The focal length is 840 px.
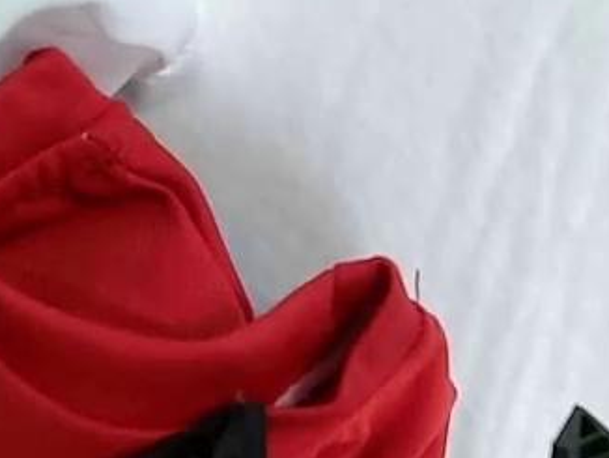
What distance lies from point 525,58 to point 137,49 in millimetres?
79

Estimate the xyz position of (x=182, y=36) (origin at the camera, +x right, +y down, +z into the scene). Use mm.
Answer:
(-22, -34, 155)

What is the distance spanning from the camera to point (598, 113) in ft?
0.58

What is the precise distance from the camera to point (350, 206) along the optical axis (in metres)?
0.18

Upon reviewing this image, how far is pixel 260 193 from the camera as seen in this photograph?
18.6 cm

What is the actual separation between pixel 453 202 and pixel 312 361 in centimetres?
6.5

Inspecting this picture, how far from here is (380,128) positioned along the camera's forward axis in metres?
0.18

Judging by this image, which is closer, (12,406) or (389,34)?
(12,406)

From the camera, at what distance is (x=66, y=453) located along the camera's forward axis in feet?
0.36

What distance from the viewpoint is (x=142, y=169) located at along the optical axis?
0.16 meters

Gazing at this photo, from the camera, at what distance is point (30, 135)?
143 mm

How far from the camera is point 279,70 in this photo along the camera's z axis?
0.18 meters

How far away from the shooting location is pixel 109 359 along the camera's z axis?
0.364ft

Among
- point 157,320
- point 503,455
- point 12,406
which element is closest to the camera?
point 12,406

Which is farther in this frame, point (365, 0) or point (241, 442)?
point (365, 0)

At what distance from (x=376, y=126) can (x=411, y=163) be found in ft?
0.04

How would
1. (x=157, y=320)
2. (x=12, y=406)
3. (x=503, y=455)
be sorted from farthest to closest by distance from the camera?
(x=503, y=455) > (x=157, y=320) > (x=12, y=406)

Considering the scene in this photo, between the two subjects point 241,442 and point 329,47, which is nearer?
point 241,442

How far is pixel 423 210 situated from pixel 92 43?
0.08 meters

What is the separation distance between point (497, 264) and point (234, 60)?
0.07 meters

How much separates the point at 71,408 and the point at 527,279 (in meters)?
0.11

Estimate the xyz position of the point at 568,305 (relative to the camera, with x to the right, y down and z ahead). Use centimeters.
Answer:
(5.7, 1.6, 18.0)

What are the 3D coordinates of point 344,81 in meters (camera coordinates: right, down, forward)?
(0.008, -0.031, 0.181)
